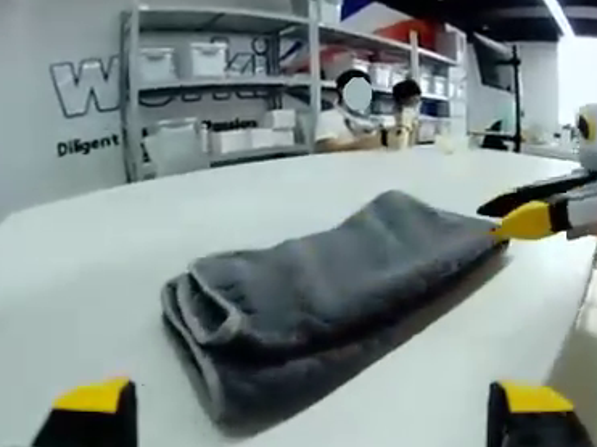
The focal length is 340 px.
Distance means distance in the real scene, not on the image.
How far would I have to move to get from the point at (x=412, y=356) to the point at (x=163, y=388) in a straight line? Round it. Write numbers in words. Seven inches
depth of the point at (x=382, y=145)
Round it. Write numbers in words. Sixty-six inches
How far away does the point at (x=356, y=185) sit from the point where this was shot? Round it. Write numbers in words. Thirty inches
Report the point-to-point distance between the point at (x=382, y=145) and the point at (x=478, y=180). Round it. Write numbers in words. Thirty-six inches
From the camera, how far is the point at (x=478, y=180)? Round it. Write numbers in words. Thirty-two inches
